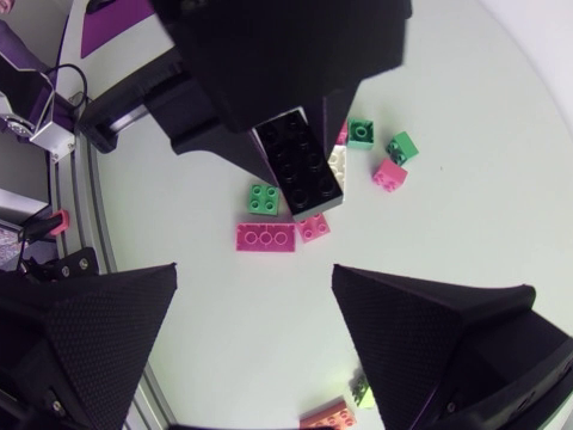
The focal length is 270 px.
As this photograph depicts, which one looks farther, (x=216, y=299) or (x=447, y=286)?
(x=216, y=299)

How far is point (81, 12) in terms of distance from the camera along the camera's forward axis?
42.8 centimetres

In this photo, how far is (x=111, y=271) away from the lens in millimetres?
296

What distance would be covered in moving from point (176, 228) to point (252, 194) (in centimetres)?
10.8

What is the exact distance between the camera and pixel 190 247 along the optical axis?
1.024ft

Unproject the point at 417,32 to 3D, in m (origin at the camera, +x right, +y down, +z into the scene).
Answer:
(0.235, -0.305, 0.350)

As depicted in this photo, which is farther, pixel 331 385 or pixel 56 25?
pixel 56 25

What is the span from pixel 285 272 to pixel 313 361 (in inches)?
4.42

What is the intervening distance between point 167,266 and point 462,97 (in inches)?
17.42

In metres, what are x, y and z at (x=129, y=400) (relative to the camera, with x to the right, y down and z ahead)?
(-0.052, 0.066, 0.066)

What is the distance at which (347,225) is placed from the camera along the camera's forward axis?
0.308 m

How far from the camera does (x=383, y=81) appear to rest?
33.5 centimetres

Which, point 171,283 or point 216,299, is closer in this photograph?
point 171,283

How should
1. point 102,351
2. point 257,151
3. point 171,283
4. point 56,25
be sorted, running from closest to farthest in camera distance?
1. point 102,351
2. point 171,283
3. point 257,151
4. point 56,25

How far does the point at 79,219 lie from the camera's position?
0.949ft

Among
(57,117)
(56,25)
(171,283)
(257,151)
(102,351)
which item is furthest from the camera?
(56,25)

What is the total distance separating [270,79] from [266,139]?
12.3 centimetres

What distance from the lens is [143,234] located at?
12.49 inches

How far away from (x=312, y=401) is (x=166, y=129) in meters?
0.329

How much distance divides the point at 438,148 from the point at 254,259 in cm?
27.8

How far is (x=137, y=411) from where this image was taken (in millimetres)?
240

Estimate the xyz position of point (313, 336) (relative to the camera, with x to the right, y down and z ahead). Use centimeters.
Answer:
(3.3, 13.9, 29.0)

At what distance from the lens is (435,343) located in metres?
0.054
